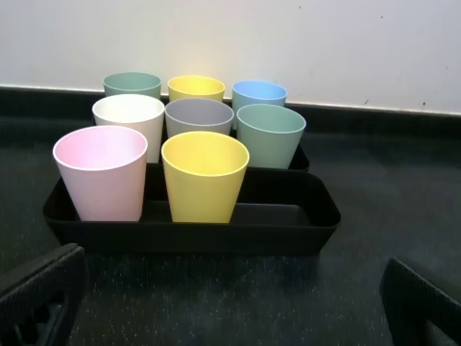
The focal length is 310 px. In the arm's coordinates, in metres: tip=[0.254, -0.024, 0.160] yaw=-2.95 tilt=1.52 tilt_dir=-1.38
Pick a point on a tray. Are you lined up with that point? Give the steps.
Tray: at (206, 235)
Spot straight below the gripper: below the picture
Offset right in the picture ≈ -0.010 m
Offset up in the picture ≈ 0.141 m
Picture right, in the arm's axes = (cos(yaw), sin(yaw)) = (cos(-2.95), sin(-2.95)) = (-0.982, -0.190)
Picture up, in the arm's axes = (-sin(yaw), cos(yaw)) = (0.190, -0.982)
Move = offset right × picture right + offset up × picture up = -0.010 × (-0.982, -0.190) + 0.141 × (0.190, -0.982) = (0.037, -0.137) m
Target = tip + move = (0.254, -0.024) + (0.037, -0.137) = (0.291, -0.161) m
Distance to move = √(0.037² + (-0.137)²) = 0.142 m
Lined up (within 0.02 m)? 0.142 ≥ 0.02, so no
